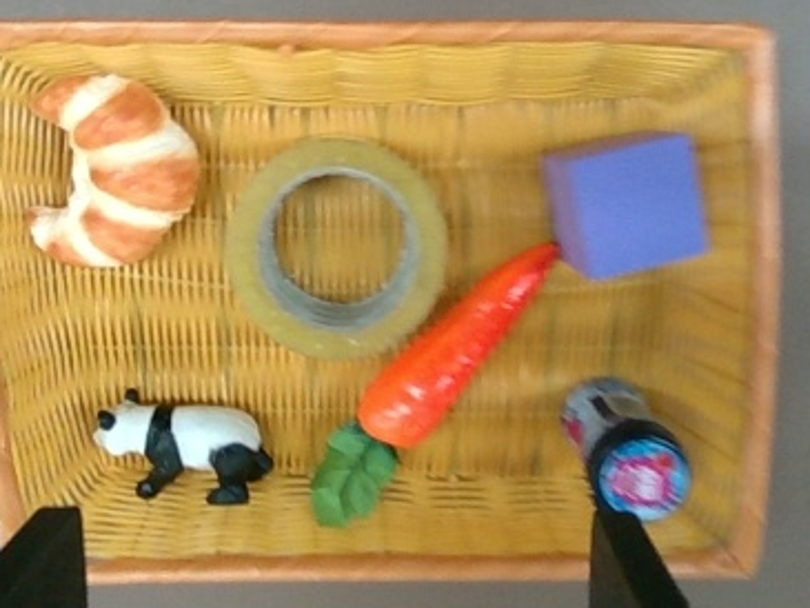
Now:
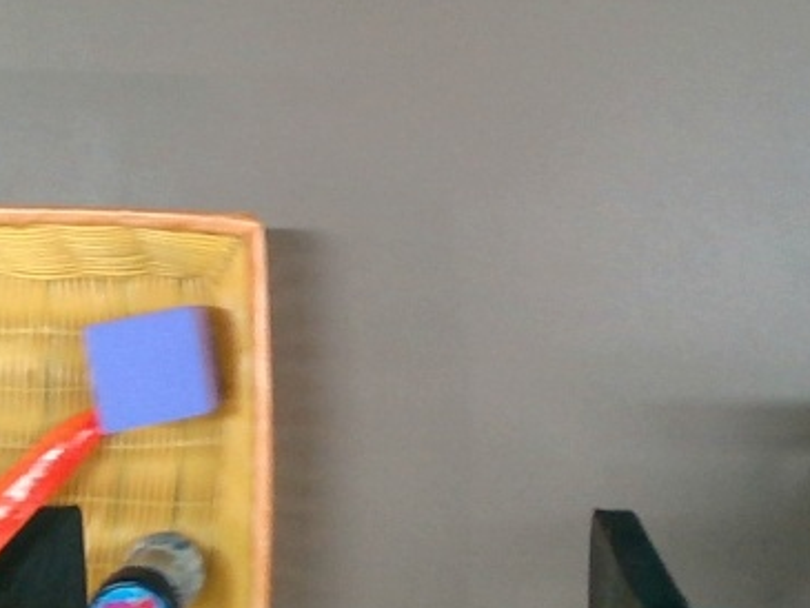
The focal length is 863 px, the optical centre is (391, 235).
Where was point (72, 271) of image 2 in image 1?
[492, 96]
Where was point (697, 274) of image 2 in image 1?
out of view
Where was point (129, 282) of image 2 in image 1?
[556, 106]
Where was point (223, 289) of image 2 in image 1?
[673, 110]
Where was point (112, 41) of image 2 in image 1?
out of view
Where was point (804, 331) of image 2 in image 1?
out of view
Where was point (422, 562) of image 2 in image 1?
out of view
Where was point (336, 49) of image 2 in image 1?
out of view
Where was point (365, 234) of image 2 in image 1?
out of view
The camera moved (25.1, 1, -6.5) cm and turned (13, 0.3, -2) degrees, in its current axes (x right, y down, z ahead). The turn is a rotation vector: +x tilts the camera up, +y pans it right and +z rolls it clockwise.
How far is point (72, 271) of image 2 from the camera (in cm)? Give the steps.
Same point in image 1: (492, 96)
Lens distortion: small
Without the rotation = (492, 96) rotated by (-13, -0.3, 2) degrees = (488, 297)
Shift in x = 488 - 72 = 416 px
Pixels from centre = 488 - 391 = 97 px
Depth = (focal length × move right - pixels from centre × move ahead) / shift = (863 × 25.1 - 97 × (-6.5)) / 416 = (21661.3 - (-630.5)) / 416 = 22291.8 / 416 = 53.6 cm
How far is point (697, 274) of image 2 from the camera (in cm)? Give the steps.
Same point in image 1: out of view, so can't triangulate
Depth by eye ≈ 55.6 cm
